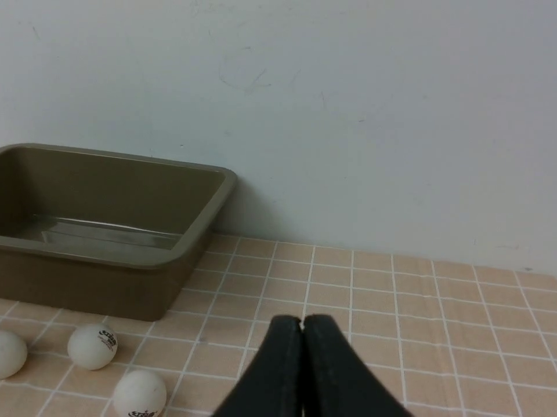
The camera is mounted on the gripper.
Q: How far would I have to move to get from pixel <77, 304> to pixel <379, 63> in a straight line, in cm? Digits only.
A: 39.3
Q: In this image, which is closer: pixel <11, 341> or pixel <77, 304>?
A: pixel <11, 341>
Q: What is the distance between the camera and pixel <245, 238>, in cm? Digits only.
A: 68.5
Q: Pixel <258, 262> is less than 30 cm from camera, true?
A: Nope.
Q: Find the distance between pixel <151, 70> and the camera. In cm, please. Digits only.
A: 60.4
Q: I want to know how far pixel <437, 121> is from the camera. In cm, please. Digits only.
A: 57.1
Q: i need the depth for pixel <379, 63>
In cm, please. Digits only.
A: 55.2
